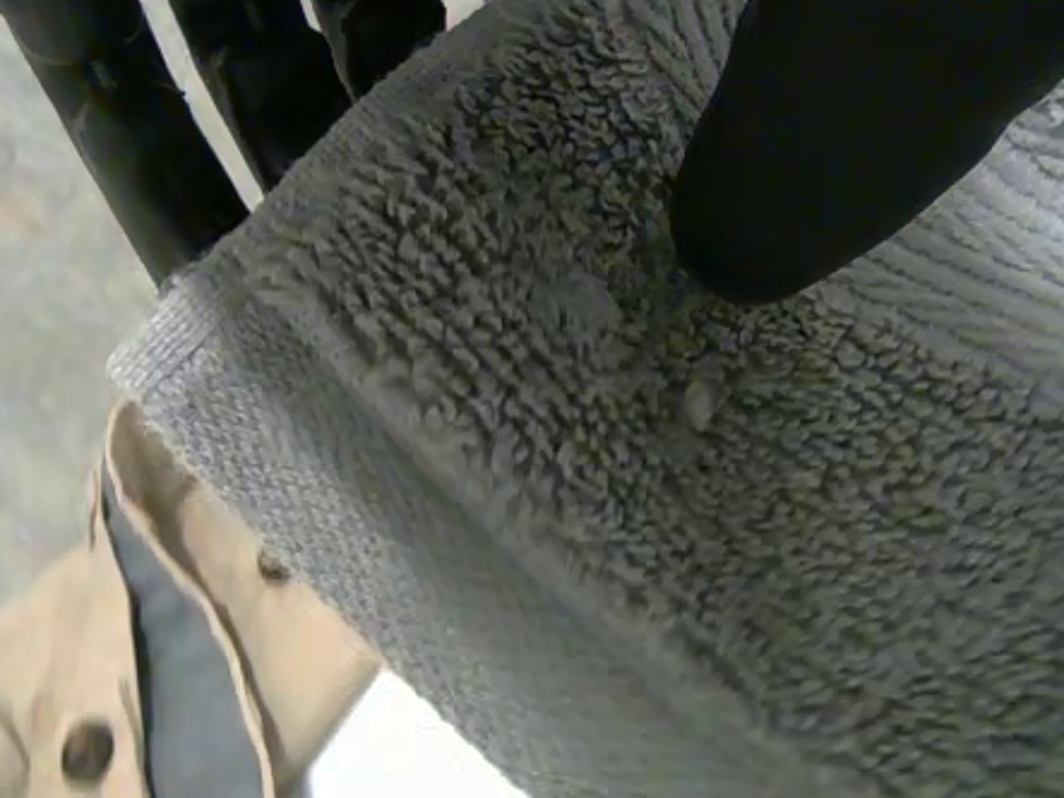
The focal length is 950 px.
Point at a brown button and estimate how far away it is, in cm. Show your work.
Pixel: (90, 743)
Edges: (87, 722), (87, 784)
Apparent size = 784 - 722 = 62 px
True size ~ 1.8 cm
Distance from the camera = focal length * true size / apparent size = 950 * 1.8 / 62 = 27.6 cm
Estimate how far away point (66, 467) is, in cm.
57.5
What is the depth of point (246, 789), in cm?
25.8
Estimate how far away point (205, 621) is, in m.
0.291
